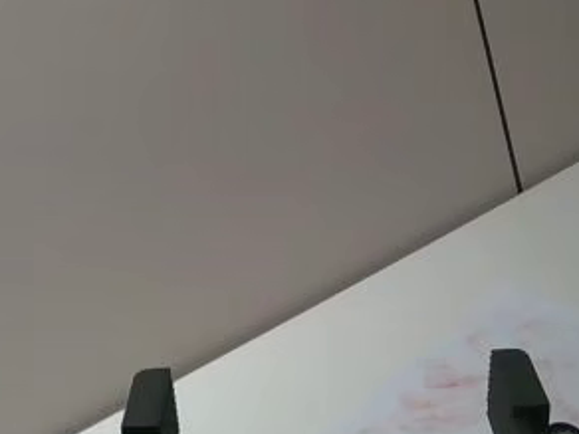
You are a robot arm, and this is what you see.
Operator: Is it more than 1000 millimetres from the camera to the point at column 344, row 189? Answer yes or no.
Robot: No.
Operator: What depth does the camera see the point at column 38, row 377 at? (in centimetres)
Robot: It's 47.6 centimetres away.
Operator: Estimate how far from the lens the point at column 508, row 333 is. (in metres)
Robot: 0.402 metres or so.
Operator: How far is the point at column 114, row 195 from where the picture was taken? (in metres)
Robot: Roughly 0.476 metres.
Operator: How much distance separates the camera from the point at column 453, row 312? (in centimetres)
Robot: I'd estimate 42.8 centimetres.
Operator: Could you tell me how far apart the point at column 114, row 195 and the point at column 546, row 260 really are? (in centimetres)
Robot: Looks like 25.7 centimetres.
